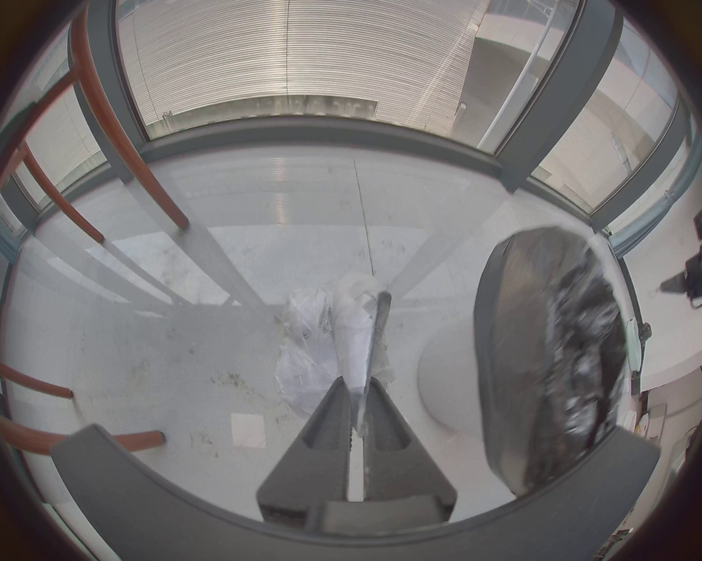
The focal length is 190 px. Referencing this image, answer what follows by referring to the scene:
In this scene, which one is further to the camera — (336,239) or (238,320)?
(336,239)

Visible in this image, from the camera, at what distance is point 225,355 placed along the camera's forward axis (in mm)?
255

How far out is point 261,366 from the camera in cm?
26.1

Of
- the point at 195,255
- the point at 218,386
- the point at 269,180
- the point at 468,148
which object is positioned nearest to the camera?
the point at 218,386

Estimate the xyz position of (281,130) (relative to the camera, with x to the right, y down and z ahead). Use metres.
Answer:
(-0.202, -0.442, 0.448)

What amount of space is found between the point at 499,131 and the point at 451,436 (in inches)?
39.57

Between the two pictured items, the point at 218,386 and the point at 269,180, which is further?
the point at 269,180

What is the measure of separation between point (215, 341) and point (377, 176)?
52.4 cm

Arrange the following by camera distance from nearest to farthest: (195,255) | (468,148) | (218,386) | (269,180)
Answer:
(218,386), (195,255), (269,180), (468,148)

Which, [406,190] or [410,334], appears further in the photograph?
[406,190]

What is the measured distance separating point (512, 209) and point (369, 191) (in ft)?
1.886

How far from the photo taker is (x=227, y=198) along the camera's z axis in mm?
372

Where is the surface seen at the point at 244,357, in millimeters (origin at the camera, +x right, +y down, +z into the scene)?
(-165, 119, 261)

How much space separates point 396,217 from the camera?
420mm

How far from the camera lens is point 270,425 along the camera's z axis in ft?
0.745

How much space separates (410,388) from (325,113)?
762 millimetres

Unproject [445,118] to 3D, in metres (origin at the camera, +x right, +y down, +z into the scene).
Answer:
(0.337, -0.577, 0.499)

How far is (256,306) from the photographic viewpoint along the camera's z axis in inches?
11.61

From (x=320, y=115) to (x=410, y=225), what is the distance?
0.472 m

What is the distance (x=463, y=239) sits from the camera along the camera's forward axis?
43.1 centimetres

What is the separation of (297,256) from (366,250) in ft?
0.434

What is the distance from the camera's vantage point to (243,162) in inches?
16.85

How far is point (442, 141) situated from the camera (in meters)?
0.556
